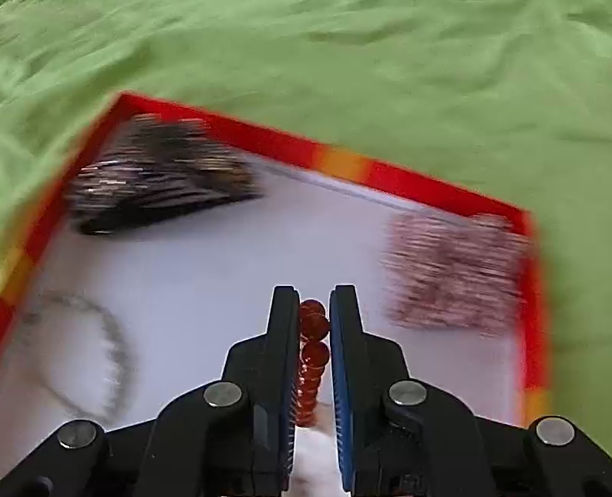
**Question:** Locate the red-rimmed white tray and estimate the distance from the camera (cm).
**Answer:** (320, 156), 27.4 centimeters

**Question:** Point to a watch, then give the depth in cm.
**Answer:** This photo doesn't show any watch.

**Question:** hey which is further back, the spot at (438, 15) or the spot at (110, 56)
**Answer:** the spot at (438, 15)

